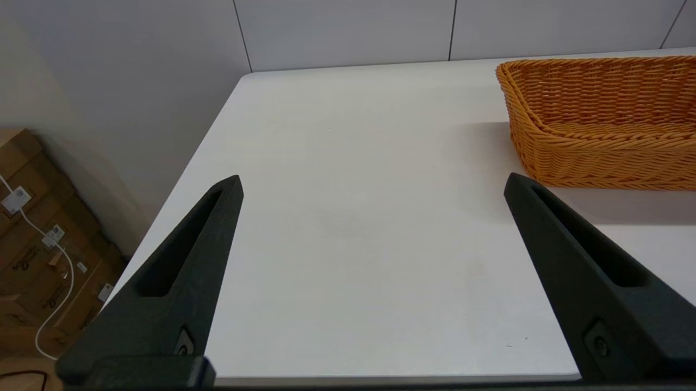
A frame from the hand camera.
Using depth, how far is the point at 150,211 from the point at 506,331?
A: 23.1 centimeters
B: 47.5 centimeters
C: 97.5 centimeters
D: 11.2 centimeters
-> C
depth check: the point at 54,28 beyond the point at 41,309?
A: No
B: Yes
-> A
Where along the depth axis is the point at 663,50, counting from the camera?
A: 106.6 centimeters
B: 68.9 centimeters
-> B
what's the real distance the point at 663,50 to the point at 41,309
A: 84.1 centimeters
B: 148.7 centimeters
C: 465.1 centimeters
D: 263.0 centimeters
-> B
Need to know the nearer one: the point at 150,211 or the point at 506,331.
A: the point at 506,331
B: the point at 150,211
-> A
How much distance separates the camera from the point at 553,290?
A: 6.3 centimeters
B: 13.9 centimeters
C: 4.3 centimeters
D: 9.4 centimeters
-> D
Estimate how far from the lens the point at 337,176 is.
A: 44.5 centimeters
B: 27.1 centimeters
C: 72.8 centimeters
-> A
Taking depth into account, what's the distance between the point at 54,28 and the point at 337,176?
A: 265.3 centimeters
B: 130.4 centimeters
C: 539.7 centimeters
D: 64.1 centimeters
-> D
